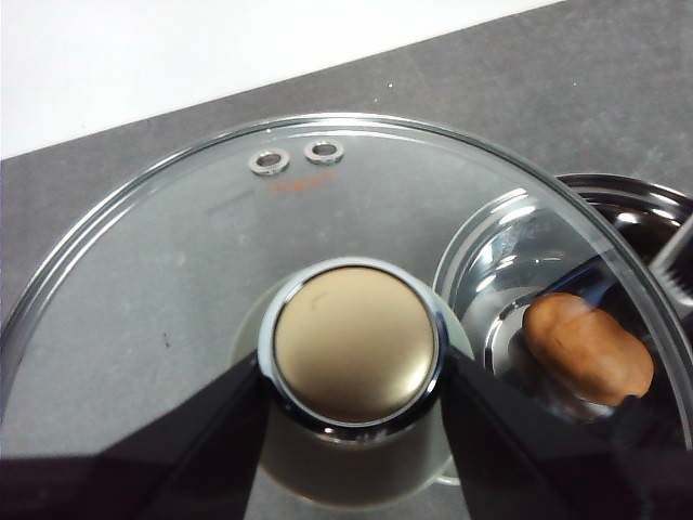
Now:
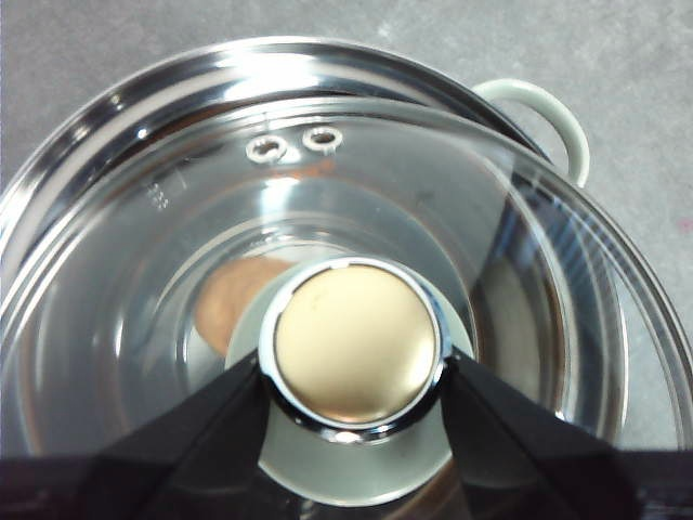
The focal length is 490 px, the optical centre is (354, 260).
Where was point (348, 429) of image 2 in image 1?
moved
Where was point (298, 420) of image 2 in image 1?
moved
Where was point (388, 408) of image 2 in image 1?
moved
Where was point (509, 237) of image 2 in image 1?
out of view
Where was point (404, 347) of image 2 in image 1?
moved
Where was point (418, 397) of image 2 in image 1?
moved
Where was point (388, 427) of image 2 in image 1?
moved
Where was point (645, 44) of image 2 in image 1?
out of view
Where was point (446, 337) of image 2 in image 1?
moved
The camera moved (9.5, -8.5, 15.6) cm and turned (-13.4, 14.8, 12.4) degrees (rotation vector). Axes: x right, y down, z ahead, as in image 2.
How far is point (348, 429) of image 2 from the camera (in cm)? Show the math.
Same point in image 1: it moved, so can't triangulate
Depth by eye ≈ 10.3 cm
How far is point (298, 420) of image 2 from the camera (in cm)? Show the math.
Same point in image 1: it moved, so can't triangulate
Depth by eye ≈ 10.3 cm
